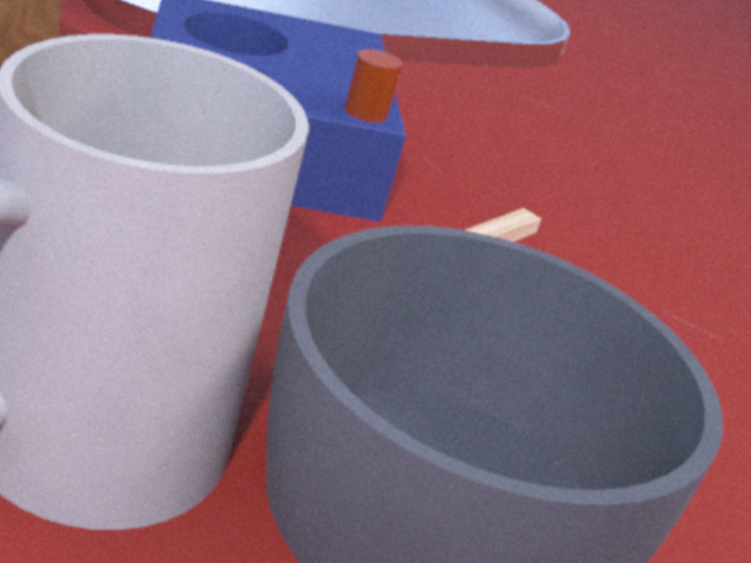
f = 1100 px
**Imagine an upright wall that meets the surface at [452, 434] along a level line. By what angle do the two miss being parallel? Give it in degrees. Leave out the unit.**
90

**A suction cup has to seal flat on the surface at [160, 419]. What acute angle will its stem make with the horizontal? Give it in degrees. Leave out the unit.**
0

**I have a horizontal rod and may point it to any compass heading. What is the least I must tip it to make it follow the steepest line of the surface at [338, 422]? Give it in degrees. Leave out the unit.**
89

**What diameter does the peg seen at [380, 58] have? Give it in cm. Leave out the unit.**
2

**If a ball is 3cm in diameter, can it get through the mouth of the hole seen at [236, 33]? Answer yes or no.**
yes

